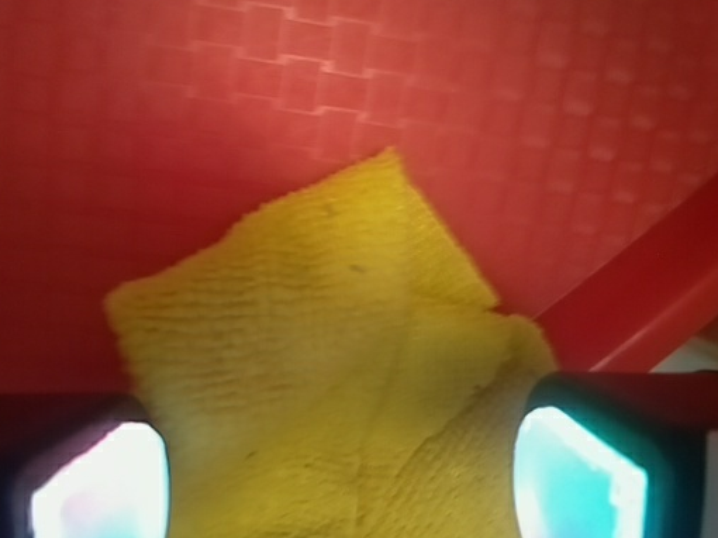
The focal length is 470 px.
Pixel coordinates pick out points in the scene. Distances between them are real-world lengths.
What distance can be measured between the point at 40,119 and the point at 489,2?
0.096 m

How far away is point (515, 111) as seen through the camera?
0.105 m

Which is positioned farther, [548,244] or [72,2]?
[548,244]

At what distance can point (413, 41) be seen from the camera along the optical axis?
9.7 centimetres

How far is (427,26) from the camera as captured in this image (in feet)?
0.315

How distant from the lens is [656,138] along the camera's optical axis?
114 mm

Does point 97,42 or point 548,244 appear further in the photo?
point 548,244

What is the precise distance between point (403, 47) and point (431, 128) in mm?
18

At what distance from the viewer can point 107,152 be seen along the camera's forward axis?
89mm

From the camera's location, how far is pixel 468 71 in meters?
0.101

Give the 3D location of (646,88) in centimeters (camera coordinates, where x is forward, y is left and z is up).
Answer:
(11.0, -6.9, 4.3)

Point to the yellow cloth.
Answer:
[341, 378]

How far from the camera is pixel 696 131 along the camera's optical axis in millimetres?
116

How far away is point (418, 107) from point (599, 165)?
4.7cm

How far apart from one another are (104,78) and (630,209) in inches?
4.87

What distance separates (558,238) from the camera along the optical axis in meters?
0.116

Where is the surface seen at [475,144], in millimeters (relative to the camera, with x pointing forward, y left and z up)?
(105, -26, 28)
